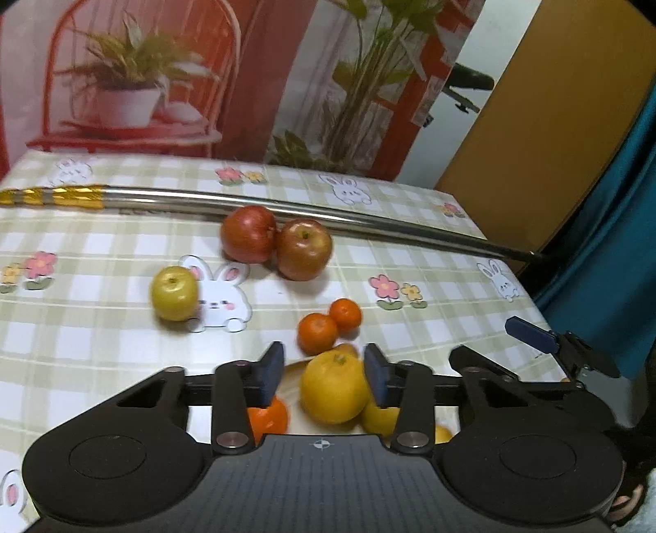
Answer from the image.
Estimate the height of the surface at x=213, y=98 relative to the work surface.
0.047 m
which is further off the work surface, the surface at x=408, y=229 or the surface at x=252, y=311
the surface at x=408, y=229
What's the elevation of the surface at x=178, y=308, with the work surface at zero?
0.026 m
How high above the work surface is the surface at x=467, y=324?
0.000 m
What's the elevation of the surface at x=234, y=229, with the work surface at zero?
0.046 m
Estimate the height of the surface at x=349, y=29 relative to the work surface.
0.262 m
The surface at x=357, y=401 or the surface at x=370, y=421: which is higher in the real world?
the surface at x=357, y=401
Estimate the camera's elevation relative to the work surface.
0.236 m
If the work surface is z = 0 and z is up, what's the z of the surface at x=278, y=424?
0.035 m
